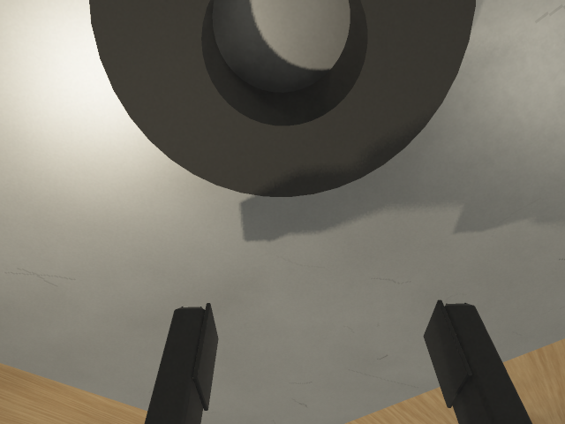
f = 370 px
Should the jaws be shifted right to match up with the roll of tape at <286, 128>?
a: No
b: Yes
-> a: No
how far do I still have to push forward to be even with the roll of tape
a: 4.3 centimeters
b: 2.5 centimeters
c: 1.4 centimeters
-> c: 1.4 centimeters
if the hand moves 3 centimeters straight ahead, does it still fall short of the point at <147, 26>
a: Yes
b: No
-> b: No
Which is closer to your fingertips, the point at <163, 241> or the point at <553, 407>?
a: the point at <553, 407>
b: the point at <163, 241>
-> b: the point at <163, 241>
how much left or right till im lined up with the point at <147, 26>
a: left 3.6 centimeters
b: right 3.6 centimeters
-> a: left 3.6 centimeters
